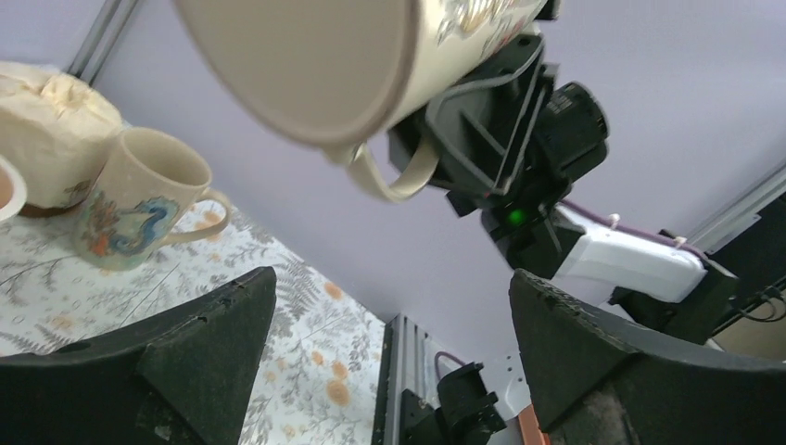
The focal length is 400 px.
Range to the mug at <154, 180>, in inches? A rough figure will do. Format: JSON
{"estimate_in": 15}
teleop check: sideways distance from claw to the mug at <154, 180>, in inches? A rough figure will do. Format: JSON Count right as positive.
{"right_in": -9}
